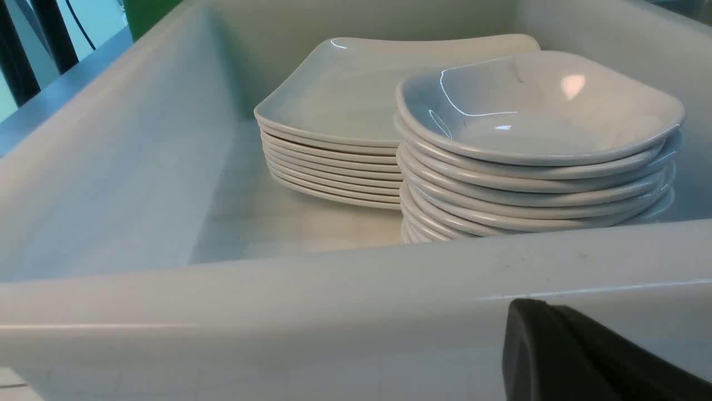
Camera-wise, the spot at pixel (626, 233) or the spot at pixel (613, 42), which is closer?
A. the spot at pixel (626, 233) B. the spot at pixel (613, 42)
=> A
Between the spot at pixel (549, 83) and the spot at pixel (445, 303), which is nearer the lens?
A. the spot at pixel (549, 83) B. the spot at pixel (445, 303)
=> B
Based on this photo, what's the distance between the spot at pixel (644, 366) and the spot at pixel (626, 233)?
A. 4.5 cm B. 10.2 cm C. 3.0 cm D. 6.7 cm
=> D
Please compare the spot at pixel (87, 302) and the spot at pixel (644, 366) and say which is nearer to the camera.
A. the spot at pixel (644, 366) B. the spot at pixel (87, 302)
=> A
